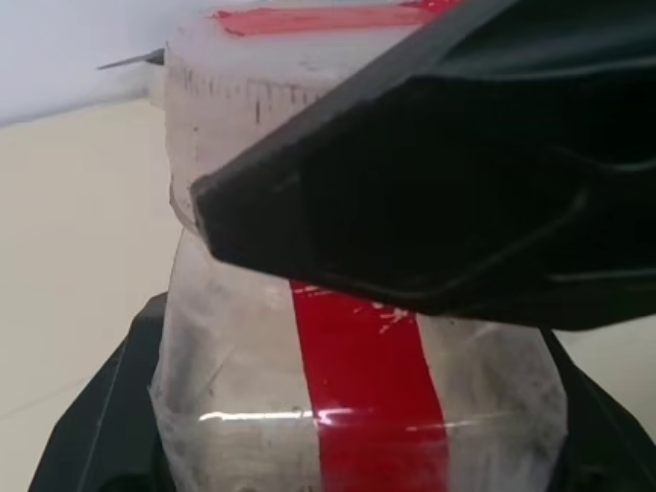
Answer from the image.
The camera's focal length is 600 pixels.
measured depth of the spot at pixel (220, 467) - 5.8 cm
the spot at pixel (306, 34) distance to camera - 6.3 cm
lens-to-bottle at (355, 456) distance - 5.7 cm
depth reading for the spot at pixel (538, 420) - 6.1 cm
